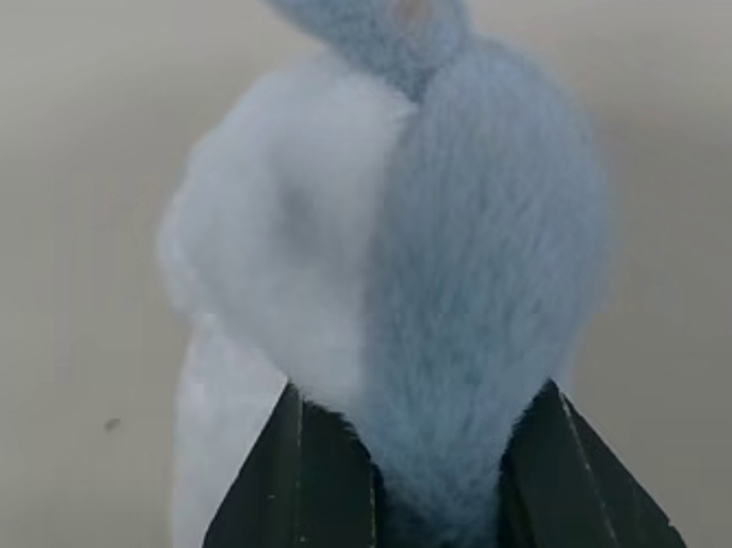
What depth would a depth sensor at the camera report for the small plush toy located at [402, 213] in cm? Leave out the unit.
6.7
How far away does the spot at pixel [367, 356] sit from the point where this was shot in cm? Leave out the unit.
6.7
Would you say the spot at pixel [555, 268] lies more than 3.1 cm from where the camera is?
yes
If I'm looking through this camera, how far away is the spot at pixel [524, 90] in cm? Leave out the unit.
7.3
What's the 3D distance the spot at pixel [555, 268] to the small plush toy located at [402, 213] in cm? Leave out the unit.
1.3
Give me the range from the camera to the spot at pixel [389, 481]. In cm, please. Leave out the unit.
6.6
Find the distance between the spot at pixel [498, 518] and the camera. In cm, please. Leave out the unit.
6.7
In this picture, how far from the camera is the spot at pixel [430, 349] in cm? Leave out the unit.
6.6
